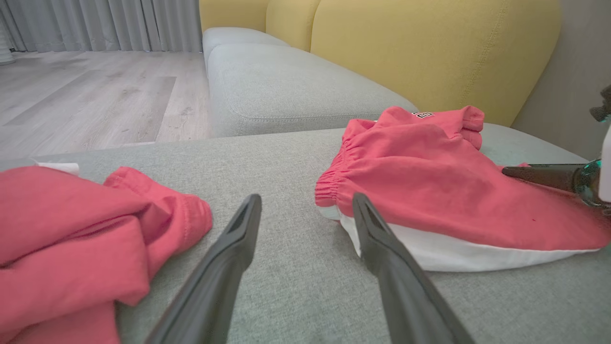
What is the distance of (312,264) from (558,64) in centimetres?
95.1

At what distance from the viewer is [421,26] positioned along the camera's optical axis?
0.688m

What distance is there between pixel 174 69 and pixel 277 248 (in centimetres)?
254.4

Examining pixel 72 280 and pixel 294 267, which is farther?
pixel 294 267

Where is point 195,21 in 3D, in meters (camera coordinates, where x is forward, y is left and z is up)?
(2.779, 1.353, 1.974)

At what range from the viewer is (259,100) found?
1.759 feet

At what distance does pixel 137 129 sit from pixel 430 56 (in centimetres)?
125.9

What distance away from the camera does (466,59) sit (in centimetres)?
58.7

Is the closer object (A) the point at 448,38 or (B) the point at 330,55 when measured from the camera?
(A) the point at 448,38

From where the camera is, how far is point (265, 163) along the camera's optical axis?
0.848 ft

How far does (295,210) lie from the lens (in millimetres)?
197

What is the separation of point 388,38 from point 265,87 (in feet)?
1.741

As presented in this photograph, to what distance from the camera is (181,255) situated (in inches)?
6.01

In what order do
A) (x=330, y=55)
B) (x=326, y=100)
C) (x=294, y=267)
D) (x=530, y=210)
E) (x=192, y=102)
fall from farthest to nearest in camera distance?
(x=192, y=102)
(x=330, y=55)
(x=326, y=100)
(x=530, y=210)
(x=294, y=267)

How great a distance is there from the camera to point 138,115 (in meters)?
1.224

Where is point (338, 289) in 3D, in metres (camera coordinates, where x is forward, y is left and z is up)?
(0.145, -0.020, -0.067)

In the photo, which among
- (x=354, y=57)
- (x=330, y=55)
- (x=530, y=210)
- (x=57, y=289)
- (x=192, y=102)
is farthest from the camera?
(x=192, y=102)

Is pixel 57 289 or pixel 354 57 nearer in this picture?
pixel 57 289

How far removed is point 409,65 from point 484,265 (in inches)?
29.81

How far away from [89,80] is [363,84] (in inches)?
80.39

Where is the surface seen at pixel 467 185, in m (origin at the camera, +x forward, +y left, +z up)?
(0.202, -0.141, -0.002)

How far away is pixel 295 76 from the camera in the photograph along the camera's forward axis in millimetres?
670

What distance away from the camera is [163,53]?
8.693 ft
